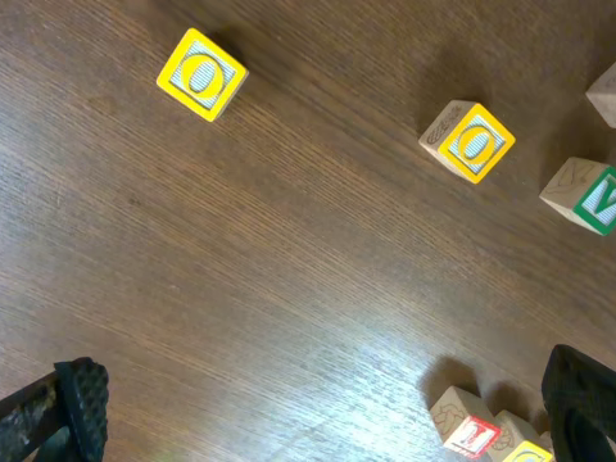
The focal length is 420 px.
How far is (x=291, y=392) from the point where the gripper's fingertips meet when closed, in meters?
0.21

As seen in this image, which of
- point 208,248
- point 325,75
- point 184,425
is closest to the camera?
point 325,75

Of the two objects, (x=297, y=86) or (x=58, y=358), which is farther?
(x=58, y=358)

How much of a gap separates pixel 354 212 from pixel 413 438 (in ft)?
0.61

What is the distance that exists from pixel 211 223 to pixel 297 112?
0.08 metres

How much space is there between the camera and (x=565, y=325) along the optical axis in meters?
0.29

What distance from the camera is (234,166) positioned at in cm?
23.7

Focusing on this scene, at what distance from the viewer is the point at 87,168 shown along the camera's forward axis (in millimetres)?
231

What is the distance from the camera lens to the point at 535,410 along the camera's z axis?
0.09 metres

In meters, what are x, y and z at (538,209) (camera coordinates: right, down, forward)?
(0.145, -0.013, 0.259)

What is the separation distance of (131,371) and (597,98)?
33.0cm

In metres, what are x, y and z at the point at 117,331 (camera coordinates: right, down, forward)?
(-0.121, 0.064, 0.266)

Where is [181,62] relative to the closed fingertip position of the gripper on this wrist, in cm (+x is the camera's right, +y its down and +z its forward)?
(-5.7, -11.0, 9.3)

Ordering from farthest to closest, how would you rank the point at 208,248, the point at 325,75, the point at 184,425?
the point at 184,425
the point at 208,248
the point at 325,75

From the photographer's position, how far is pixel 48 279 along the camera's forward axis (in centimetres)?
25.1

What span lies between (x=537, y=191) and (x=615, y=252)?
0.250 feet

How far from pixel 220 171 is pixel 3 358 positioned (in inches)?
7.39

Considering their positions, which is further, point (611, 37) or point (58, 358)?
point (58, 358)

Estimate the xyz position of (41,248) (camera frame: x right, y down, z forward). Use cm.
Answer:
(-15.6, 1.0, 24.4)

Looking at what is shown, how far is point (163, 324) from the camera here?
26.6 centimetres

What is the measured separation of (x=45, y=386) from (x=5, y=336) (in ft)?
0.78

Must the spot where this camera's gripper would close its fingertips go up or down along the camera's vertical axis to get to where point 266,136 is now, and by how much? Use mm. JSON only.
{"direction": "up", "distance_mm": 86}

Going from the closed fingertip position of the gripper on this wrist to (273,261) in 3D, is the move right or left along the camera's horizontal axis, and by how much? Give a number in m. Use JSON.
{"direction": "left", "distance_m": 0.021}

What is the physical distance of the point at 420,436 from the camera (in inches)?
12.31

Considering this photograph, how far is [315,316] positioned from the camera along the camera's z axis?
0.892 ft

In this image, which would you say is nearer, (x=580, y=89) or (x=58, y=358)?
(x=580, y=89)

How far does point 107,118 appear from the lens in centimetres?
22.3
